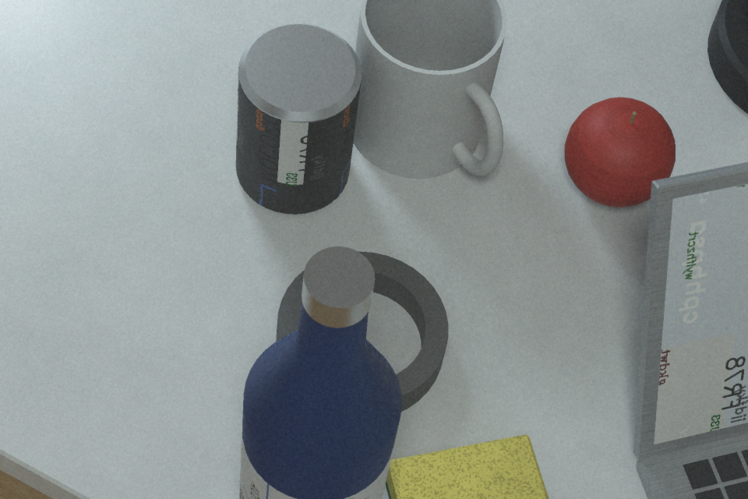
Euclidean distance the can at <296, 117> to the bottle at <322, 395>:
270 millimetres
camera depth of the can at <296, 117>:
973 millimetres
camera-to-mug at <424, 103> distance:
1017 millimetres
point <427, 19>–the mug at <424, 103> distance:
91 millimetres
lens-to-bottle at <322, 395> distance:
745 millimetres
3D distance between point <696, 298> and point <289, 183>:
264 millimetres
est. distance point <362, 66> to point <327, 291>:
365 millimetres
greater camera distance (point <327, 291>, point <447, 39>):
point <447, 39>
